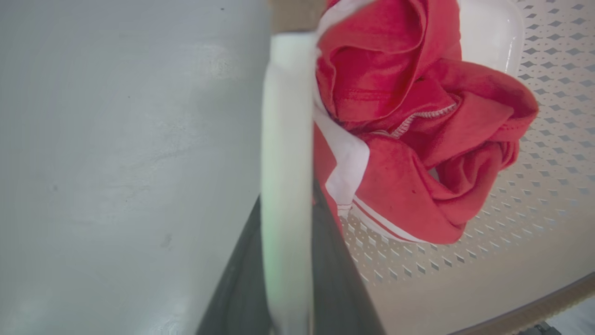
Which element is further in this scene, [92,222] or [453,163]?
[92,222]

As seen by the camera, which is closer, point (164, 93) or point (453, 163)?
point (453, 163)

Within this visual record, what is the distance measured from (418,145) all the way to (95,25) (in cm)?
30.2

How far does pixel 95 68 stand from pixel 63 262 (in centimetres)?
21.2

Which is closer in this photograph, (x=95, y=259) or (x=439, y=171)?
(x=439, y=171)

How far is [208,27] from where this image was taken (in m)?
0.213

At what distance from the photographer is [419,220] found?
0.160 metres

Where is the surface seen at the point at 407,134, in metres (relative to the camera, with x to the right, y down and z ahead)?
(0.084, -0.020, 0.173)

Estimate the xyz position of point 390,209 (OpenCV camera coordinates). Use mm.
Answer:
(69, 36, 167)

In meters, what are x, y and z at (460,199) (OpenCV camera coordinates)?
(0.118, 0.028, 0.162)

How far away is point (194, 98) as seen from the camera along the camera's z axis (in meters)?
0.220

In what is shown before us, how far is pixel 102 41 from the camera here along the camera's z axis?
0.671 feet

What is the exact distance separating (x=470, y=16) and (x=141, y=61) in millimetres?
331

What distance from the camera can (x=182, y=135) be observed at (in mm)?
219

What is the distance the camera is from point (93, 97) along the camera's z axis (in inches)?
8.17

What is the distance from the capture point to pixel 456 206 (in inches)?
6.32

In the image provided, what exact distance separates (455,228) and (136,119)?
28.7 cm

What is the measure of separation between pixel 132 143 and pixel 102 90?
0.191 feet

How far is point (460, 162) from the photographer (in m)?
0.167

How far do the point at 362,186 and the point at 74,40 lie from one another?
0.291 m

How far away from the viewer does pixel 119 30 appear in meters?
0.205
